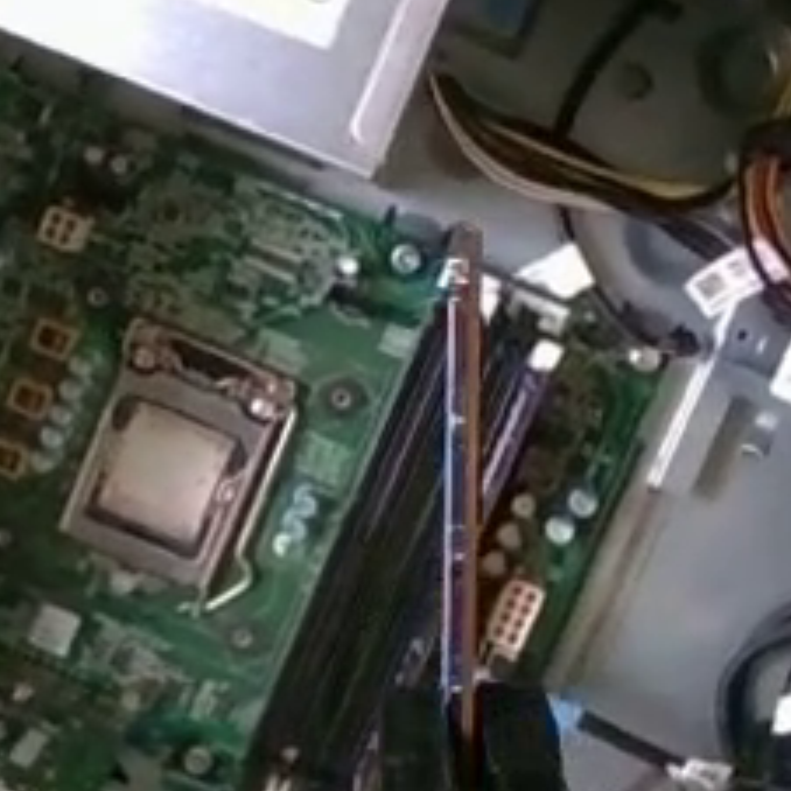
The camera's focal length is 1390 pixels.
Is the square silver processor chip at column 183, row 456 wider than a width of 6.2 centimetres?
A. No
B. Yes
A. No

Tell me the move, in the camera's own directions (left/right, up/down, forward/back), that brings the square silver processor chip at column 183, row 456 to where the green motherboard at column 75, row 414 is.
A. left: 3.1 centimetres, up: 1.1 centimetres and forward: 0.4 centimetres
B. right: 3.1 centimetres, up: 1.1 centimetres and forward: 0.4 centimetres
A. left: 3.1 centimetres, up: 1.1 centimetres and forward: 0.4 centimetres

